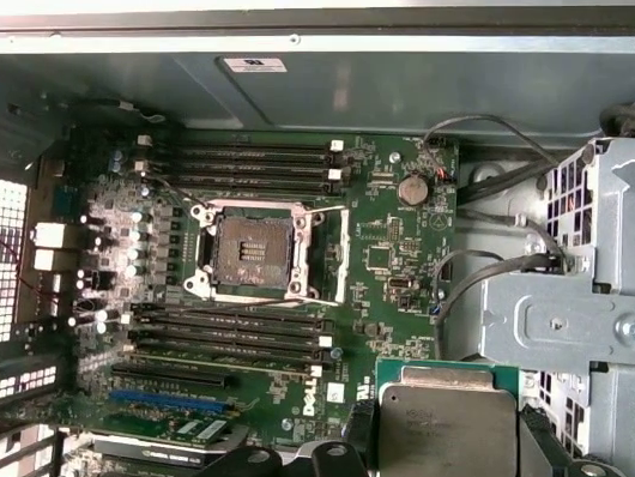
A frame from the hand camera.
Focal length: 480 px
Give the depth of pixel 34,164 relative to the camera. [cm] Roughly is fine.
34

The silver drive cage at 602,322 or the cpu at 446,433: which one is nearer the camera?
cpu

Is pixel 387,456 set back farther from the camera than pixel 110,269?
no

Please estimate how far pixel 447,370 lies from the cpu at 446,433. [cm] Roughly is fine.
2

